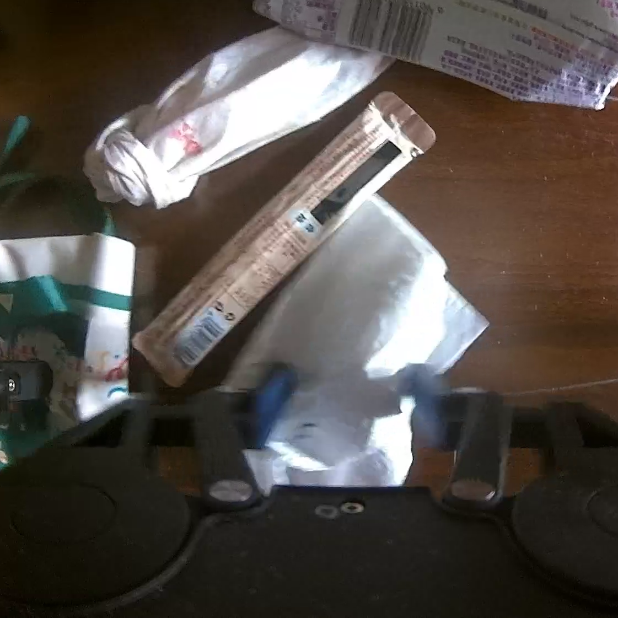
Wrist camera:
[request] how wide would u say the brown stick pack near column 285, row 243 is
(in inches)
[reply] About 1.1 in
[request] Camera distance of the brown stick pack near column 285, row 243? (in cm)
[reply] About 15.9 cm
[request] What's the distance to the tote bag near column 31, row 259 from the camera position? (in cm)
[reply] About 13.9 cm
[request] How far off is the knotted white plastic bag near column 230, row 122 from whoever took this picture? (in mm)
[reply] About 136 mm
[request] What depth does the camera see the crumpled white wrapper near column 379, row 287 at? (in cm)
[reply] About 13.3 cm
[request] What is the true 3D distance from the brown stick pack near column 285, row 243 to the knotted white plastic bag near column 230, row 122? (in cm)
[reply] About 5.2 cm
